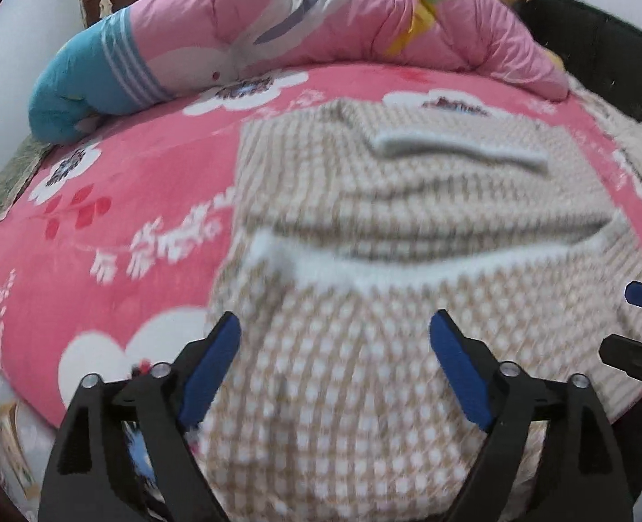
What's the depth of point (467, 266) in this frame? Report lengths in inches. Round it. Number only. 6
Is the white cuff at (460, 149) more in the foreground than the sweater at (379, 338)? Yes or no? no
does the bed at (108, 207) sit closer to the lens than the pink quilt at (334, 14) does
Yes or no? yes
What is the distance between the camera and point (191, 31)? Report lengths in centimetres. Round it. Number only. 35
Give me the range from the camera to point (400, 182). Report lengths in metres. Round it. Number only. 0.20
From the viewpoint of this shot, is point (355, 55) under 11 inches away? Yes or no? no
